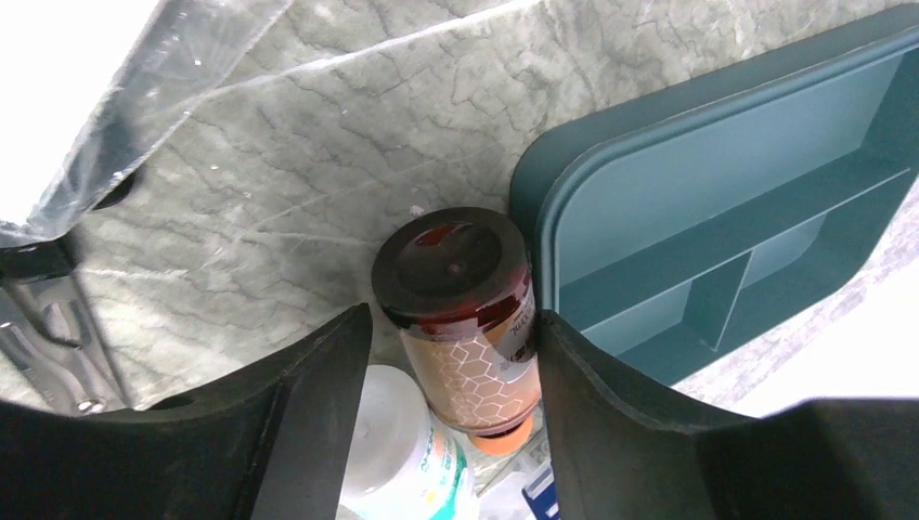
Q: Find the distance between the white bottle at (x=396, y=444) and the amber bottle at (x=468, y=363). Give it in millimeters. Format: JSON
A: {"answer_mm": 42}
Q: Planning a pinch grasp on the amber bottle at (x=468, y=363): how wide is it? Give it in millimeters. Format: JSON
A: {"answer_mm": 38}
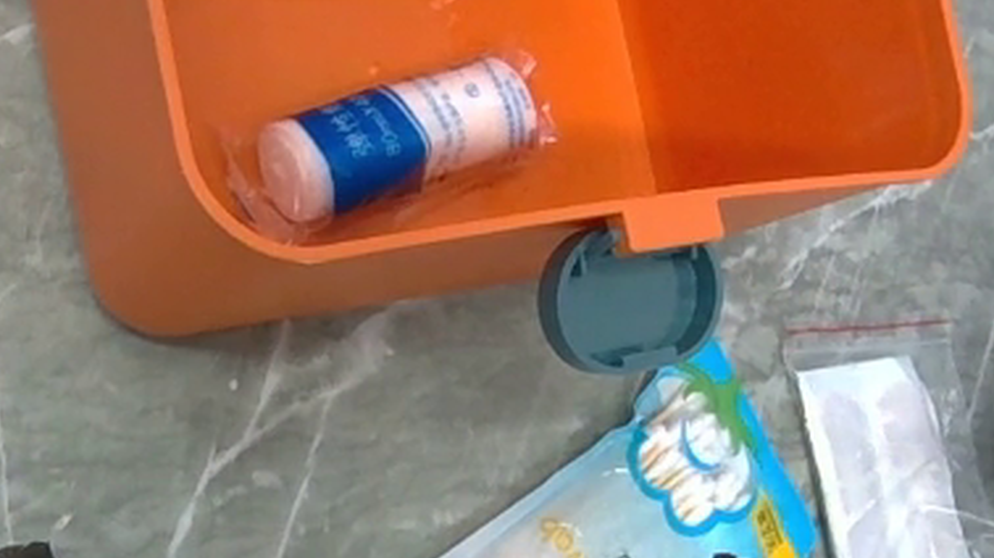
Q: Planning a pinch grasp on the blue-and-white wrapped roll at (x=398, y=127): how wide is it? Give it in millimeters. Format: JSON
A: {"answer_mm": 31}
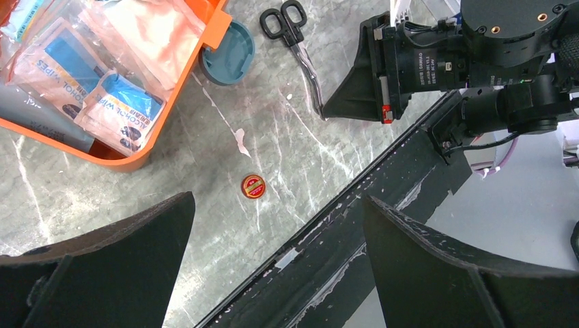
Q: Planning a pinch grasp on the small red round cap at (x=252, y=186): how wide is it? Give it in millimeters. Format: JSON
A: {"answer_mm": 27}
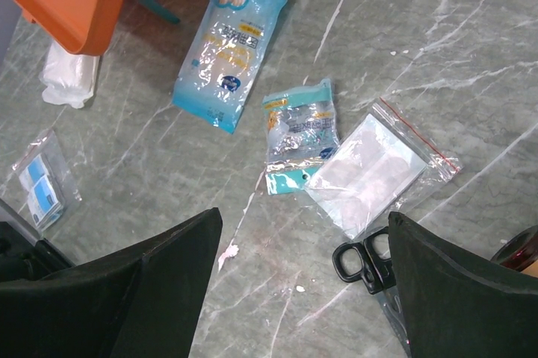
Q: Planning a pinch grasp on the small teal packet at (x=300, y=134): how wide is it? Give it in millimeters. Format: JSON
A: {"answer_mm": 67}
